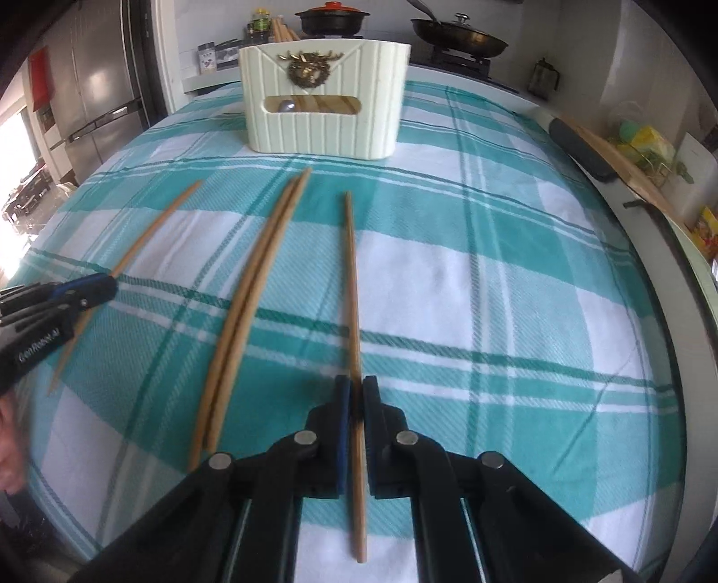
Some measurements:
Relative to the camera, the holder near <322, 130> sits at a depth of 22.2 cm.
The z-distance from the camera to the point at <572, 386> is 12.7 cm.
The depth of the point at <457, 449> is 11.1 cm.
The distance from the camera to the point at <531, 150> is 32.5 cm.
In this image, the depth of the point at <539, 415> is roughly 11.9 cm.
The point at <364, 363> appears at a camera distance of 13.4 cm.
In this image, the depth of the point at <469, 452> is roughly 11.0 cm.
